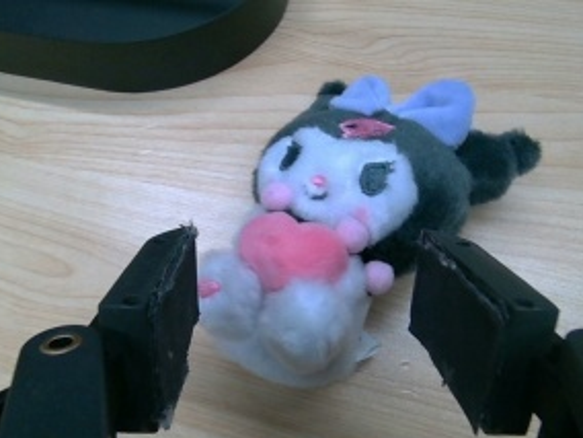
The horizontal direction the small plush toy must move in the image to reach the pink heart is left.
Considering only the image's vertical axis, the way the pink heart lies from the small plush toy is down.
